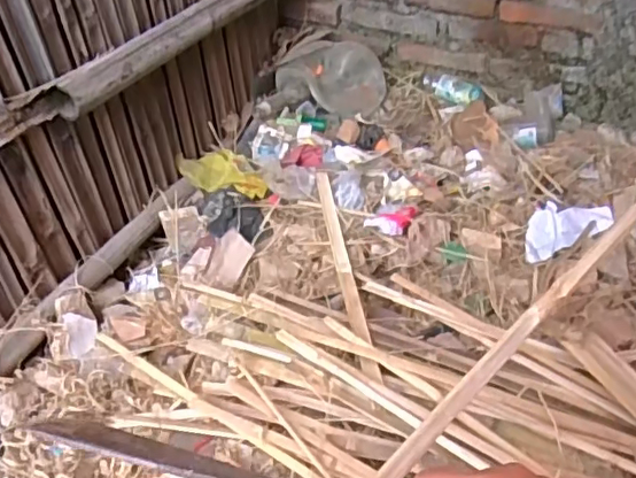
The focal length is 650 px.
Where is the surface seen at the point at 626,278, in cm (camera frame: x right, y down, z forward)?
(49.7, 6.4, 104.3)

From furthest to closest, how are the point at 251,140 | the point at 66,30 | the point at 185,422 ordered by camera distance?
the point at 251,140
the point at 66,30
the point at 185,422

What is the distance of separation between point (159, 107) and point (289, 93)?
1.151ft

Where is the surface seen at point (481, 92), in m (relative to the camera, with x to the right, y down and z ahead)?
(0.361, -0.323, 1.428)

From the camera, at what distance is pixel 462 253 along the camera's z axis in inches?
42.39

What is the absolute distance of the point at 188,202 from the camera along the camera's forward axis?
1.268 m

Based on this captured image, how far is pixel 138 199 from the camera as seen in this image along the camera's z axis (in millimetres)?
1206

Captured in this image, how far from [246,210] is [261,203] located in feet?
0.109

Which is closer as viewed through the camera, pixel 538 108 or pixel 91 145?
pixel 91 145

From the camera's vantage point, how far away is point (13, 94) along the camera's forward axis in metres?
0.925

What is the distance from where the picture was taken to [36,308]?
3.265 feet

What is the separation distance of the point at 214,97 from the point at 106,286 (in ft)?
1.592

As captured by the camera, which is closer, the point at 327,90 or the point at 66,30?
the point at 66,30

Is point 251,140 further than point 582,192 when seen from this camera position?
Yes

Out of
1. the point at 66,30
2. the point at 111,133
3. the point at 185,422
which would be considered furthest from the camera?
the point at 111,133

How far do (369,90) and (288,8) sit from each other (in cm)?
33.1

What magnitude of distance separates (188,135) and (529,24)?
2.464ft

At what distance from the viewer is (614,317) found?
39.37 inches

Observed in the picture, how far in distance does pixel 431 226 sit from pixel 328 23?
707 millimetres

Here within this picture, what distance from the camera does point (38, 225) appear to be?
3.317 ft

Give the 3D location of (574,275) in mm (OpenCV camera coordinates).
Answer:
(184, 26, 463)

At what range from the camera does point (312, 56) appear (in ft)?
4.936

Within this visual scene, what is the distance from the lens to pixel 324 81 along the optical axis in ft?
4.730
